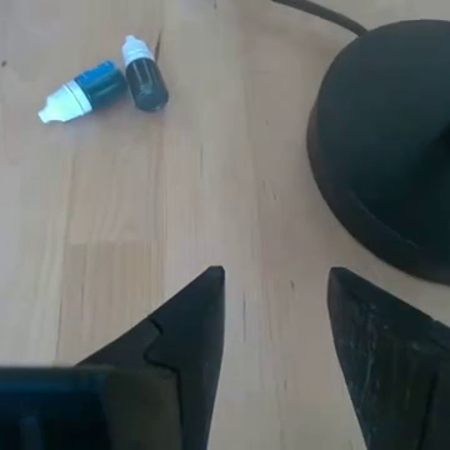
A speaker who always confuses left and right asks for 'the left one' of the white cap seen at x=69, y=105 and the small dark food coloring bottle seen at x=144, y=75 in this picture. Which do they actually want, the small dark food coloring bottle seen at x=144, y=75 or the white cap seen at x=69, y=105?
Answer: the small dark food coloring bottle
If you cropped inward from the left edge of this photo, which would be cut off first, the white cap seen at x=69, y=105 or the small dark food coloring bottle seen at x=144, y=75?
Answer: the white cap
